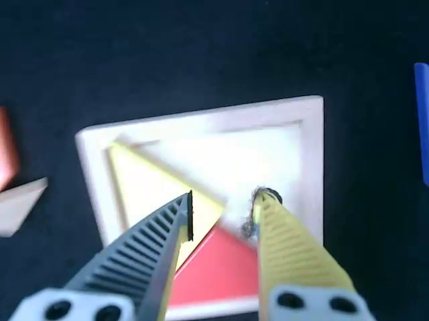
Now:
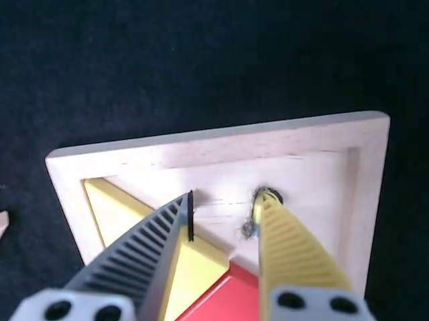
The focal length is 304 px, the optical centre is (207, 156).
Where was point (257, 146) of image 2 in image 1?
[232, 121]
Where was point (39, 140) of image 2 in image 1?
[75, 119]
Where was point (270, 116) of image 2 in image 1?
[240, 99]
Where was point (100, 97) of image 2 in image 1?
[120, 86]
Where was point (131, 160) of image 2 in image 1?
[141, 132]
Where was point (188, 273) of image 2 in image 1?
hidden
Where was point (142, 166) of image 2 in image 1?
[149, 137]
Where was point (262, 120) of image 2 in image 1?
[235, 102]
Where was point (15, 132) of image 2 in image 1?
[58, 113]
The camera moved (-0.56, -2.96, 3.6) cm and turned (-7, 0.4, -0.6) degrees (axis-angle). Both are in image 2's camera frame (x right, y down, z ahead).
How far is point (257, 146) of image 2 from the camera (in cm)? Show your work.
Same point in image 1: (232, 121)
Lens distortion: small
Corrected for the turn = (232, 121) rotated by (7, -0.4, 0.6) degrees = (231, 83)
Shift in y = 83 - 146 = -63 px
Pixels from centre = 83 - 156 = -73 px
Depth = (focal length · move down - pixels from centre · move ahead) / shift = (304 · (-2.96) - (-73) · 3.6) / (-63) = (-899.84 - (-262.8)) / (-63) = -637.04 / (-63) = 10.1 cm
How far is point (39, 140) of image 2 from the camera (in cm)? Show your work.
Same point in image 1: (75, 119)
Lens distortion: small
Corrected for the turn = (75, 119) rotated by (7, -0.4, 0.6) degrees = (70, 79)
Shift in y = 79 - 140 = -61 px
Pixels from centre = 79 - 156 = -77 px
Depth = (focal length · move down - pixels from centre · move ahead) / shift = (304 · (-2.96) - (-77) · 3.6) / (-61) = (-899.84 - (-277.2)) / (-61) = -622.64 / (-61) = 10.2 cm
